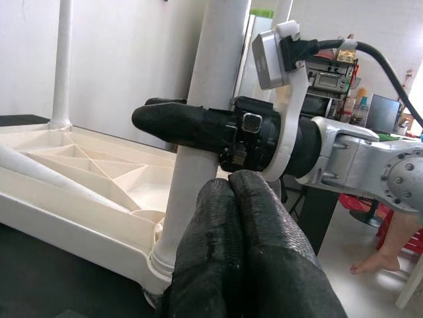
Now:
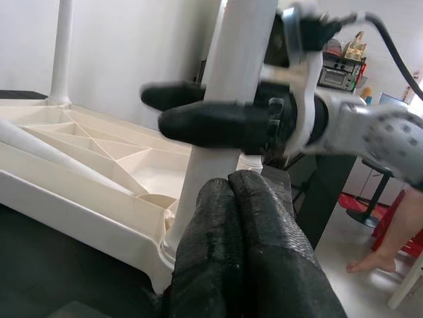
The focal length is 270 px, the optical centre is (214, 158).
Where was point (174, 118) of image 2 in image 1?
moved
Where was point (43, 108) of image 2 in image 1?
[46, 133]
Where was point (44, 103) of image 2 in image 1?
[46, 127]
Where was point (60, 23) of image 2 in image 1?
[58, 52]
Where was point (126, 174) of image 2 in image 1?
[123, 193]
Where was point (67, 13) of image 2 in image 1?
[64, 43]
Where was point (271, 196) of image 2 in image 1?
on the gripper
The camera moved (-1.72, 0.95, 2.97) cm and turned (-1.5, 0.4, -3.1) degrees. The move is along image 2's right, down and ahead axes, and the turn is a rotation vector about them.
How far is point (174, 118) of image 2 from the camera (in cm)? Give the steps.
Match in image 1: it moved, so can't triangulate
Estimated depth ≈ 16.3 cm
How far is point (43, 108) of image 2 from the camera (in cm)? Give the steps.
Match in image 1: (46, 133)
Lens distortion: small
With the camera's turn undone = (46, 133) rotated by (1.5, -0.4, 3.1) degrees = (45, 117)
Parallax in y = 117 - 108 = 9 px, too small to triangulate
Estimated depth ≈ 50.1 cm
